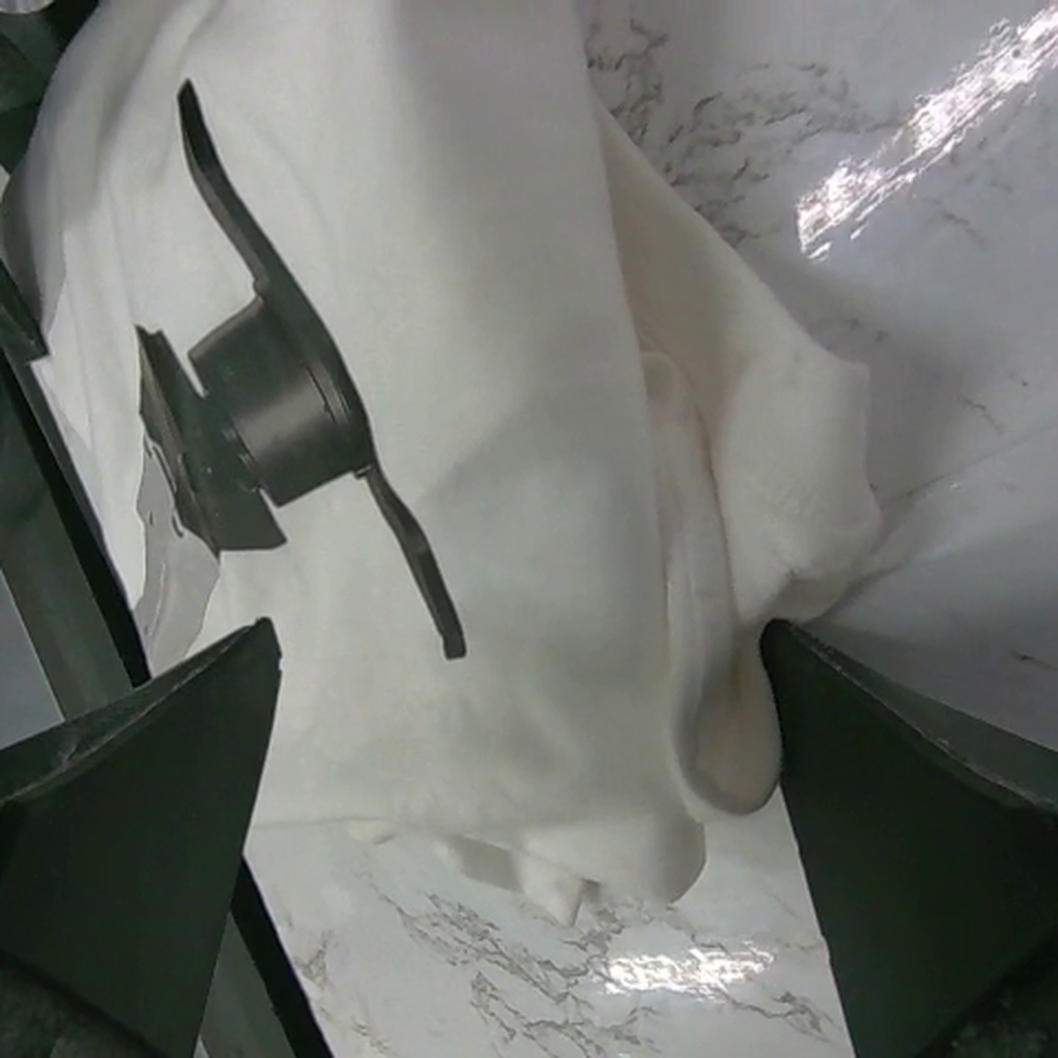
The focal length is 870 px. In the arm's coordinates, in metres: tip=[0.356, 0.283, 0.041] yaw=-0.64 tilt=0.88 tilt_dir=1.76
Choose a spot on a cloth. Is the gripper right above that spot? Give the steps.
Cloth: pixel (618, 441)
Going straight down, the gripper lands at: (518, 651)
Offset right in the image ≈ 0.017 m
Offset up in the image ≈ 0.039 m
Image right, in the arm's axes = (cos(yaw), sin(yaw)) = (cos(-0.64), sin(-0.64)) = (0.802, -0.597)
Image up, in the arm's axes = (-sin(yaw), cos(yaw)) = (0.597, 0.802)
Move = offset right × image right + offset up × image up = 0.017 × (0.802, -0.597) + 0.039 × (0.597, 0.802) = (0.037, 0.021) m
Target = tip + move = (0.356, 0.283) + (0.037, 0.021) = (0.393, 0.304) m
Distance to move = √(0.037² + 0.021²) = 0.043 m
Lined up (within 0.02 m)? 0.043 ≥ 0.02, so no
